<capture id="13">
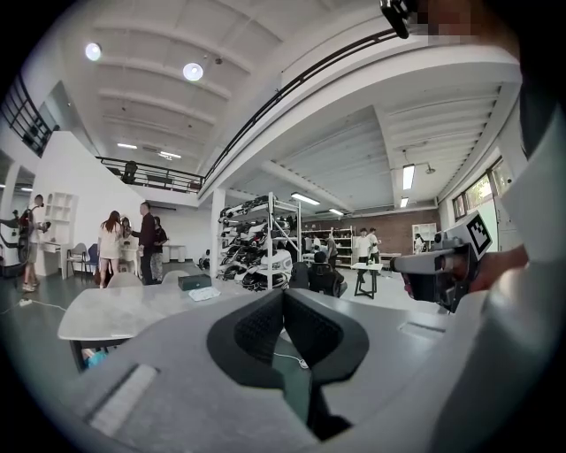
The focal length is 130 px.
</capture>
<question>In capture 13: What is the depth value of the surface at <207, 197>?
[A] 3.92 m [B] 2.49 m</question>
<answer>A</answer>
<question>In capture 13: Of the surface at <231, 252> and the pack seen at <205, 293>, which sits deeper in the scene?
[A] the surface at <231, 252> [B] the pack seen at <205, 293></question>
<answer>A</answer>
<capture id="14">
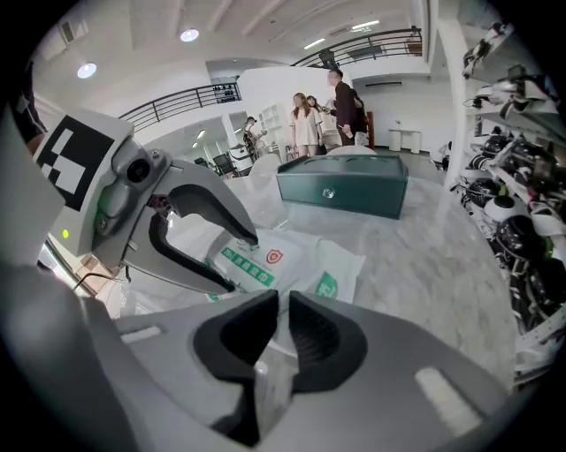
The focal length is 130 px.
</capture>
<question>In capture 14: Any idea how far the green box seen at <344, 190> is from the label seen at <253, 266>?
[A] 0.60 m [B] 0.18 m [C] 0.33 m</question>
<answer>B</answer>
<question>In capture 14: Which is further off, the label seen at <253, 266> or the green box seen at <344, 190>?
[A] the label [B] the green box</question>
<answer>B</answer>
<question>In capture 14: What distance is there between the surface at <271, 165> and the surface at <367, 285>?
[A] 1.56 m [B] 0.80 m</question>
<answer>B</answer>
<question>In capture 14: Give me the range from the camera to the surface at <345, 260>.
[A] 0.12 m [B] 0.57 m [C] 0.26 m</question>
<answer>A</answer>
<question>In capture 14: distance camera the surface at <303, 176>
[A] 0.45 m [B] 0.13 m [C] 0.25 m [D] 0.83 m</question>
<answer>C</answer>
